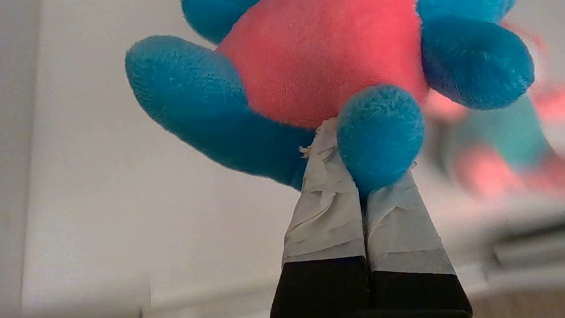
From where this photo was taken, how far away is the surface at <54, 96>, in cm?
34.9 cm.

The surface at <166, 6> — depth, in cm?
40.4 cm.

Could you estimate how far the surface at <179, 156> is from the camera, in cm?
33.5 cm.

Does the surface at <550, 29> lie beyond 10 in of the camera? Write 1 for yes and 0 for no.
1

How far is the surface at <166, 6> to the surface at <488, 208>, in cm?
37.9 cm.

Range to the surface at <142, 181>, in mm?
323 mm.

